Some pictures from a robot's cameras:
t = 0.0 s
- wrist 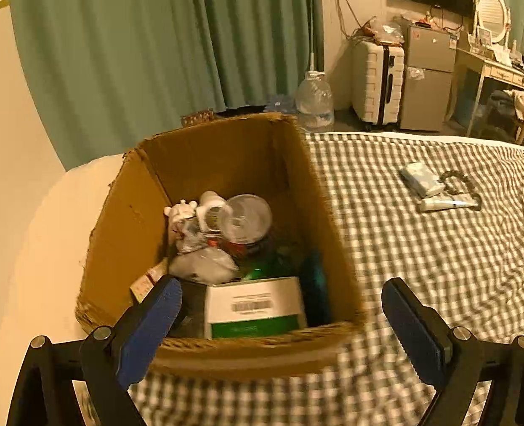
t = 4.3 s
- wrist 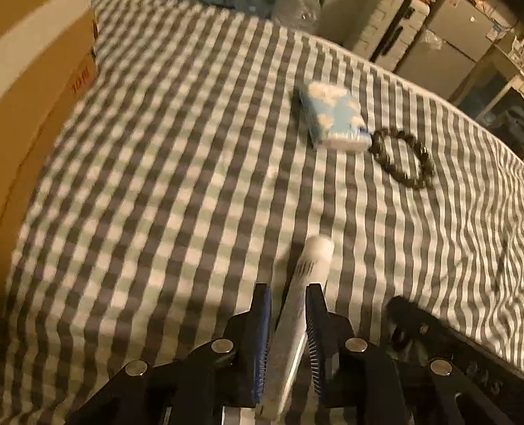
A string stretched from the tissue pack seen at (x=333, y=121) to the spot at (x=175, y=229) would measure 0.155 meters.
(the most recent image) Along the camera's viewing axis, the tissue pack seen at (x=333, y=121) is 0.226 meters out.
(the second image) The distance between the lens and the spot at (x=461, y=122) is 0.285 meters.
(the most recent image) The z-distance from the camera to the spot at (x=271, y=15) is 1.165 meters.
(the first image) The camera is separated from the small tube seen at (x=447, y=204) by 0.347 meters.
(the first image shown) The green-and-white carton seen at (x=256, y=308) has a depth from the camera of 0.225 meters.
